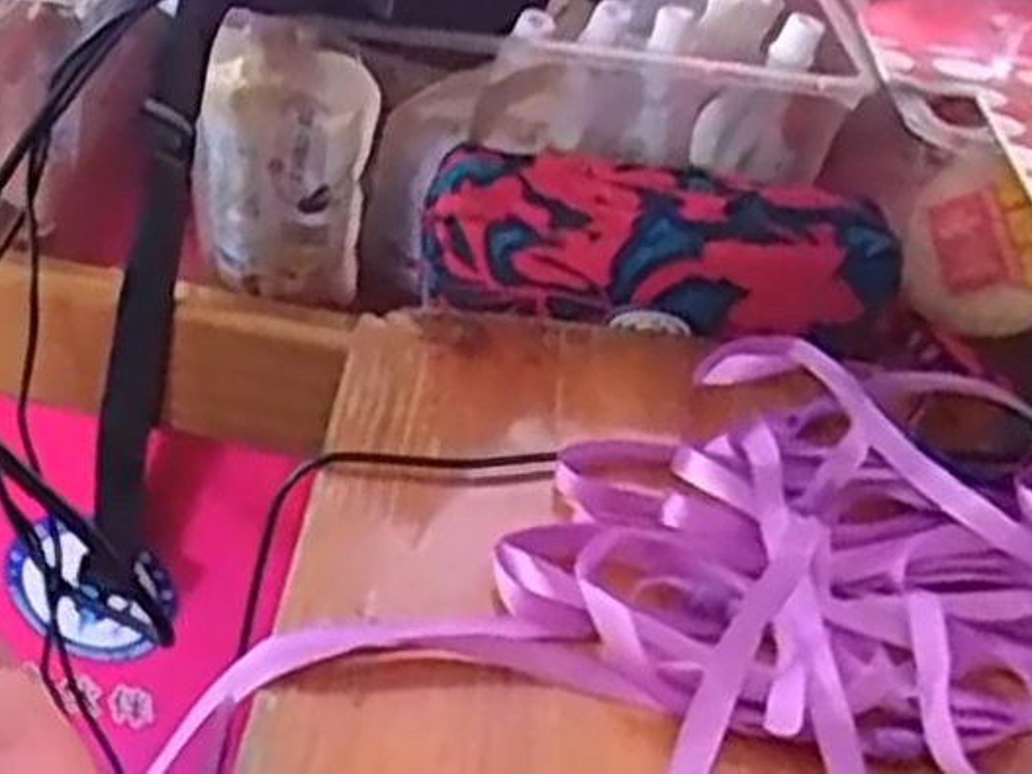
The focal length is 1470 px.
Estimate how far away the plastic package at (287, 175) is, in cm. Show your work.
Edge pixels: (298, 20), (261, 296)
Real span ≈ 12.3 cm
Apparent span = √((298 - 261)² + (296 - 20)²) = 278 px
Distance from the camera = focal length · real span / apparent span = 1470 · 12.3 / 278 = 65.0 cm
